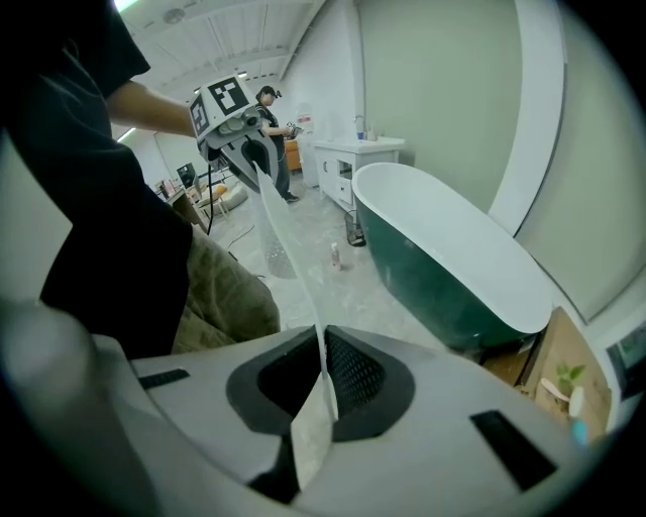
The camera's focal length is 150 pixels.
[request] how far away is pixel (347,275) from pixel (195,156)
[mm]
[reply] 5390mm
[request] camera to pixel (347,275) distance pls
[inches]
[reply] 48in
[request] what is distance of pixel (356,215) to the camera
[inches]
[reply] 54in
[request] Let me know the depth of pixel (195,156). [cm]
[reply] 326cm
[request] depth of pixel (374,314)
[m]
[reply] 0.95m
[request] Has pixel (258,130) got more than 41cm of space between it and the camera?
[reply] No
